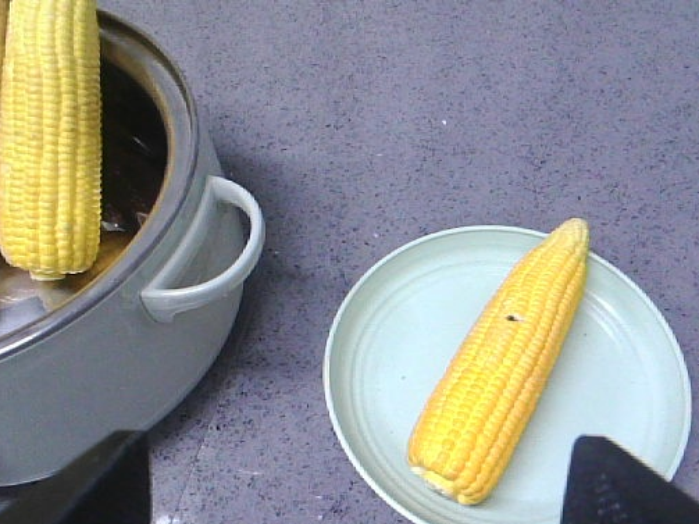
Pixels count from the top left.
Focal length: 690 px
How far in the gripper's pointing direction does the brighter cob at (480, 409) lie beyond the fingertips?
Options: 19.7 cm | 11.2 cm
19.7 cm
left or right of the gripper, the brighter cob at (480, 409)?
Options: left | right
right
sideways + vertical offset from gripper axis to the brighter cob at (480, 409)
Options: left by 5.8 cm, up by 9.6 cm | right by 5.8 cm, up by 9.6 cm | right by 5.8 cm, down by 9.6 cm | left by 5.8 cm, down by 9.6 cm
right by 5.8 cm, down by 9.6 cm
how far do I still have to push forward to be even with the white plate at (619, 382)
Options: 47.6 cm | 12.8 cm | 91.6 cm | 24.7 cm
24.7 cm
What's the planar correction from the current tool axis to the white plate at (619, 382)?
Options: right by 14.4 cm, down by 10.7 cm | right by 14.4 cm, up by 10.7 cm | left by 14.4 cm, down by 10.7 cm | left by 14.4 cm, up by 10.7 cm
right by 14.4 cm, down by 10.7 cm
